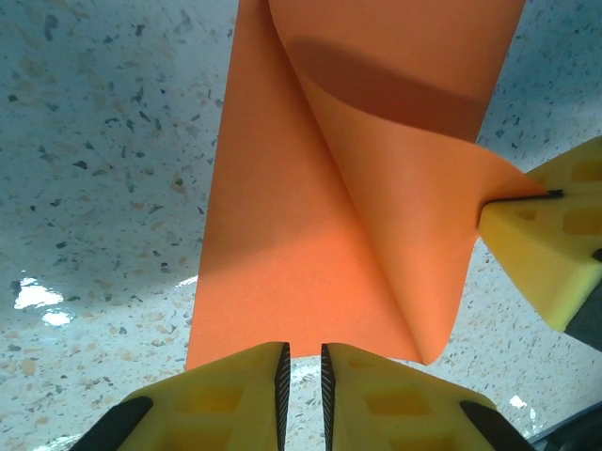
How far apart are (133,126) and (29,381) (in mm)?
77

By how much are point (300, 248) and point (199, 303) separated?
3.7cm

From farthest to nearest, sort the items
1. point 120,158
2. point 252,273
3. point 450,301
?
1. point 450,301
2. point 252,273
3. point 120,158

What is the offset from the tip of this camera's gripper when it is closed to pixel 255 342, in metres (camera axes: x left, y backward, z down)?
(0.018, -0.038, 0.008)

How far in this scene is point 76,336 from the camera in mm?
102

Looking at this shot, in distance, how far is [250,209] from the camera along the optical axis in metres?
0.111

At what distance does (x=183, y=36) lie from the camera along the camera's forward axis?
0.286 feet

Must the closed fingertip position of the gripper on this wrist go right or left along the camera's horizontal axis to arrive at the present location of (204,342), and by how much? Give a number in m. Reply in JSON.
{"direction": "left", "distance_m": 0.033}

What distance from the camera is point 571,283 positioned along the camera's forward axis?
9.2cm

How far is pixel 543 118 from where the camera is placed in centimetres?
15.4

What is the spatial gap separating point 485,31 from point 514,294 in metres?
0.135

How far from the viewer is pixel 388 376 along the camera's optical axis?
71mm

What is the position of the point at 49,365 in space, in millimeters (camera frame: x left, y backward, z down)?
(71, -102, 40)

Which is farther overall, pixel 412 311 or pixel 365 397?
pixel 412 311

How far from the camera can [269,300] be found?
127mm

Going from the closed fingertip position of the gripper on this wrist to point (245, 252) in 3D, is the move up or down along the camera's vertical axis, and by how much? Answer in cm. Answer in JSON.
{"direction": "up", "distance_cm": 2.6}

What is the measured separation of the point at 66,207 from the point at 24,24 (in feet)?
0.130

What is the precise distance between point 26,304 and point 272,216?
0.228 ft

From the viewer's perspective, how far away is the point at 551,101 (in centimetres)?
15.2

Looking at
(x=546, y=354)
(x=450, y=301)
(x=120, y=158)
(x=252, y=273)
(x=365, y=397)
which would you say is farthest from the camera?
(x=546, y=354)

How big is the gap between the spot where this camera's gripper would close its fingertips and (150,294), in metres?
0.049

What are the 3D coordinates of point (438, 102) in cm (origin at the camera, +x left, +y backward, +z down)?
(-4.8, -12.7, -4.3)

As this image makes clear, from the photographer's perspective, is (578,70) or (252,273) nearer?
(252,273)

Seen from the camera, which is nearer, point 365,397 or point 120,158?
point 365,397

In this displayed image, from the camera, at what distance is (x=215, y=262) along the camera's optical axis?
0.369ft

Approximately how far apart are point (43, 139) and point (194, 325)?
0.219 feet

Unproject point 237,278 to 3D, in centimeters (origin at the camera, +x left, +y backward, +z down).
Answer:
(2.0, -11.8, 1.7)
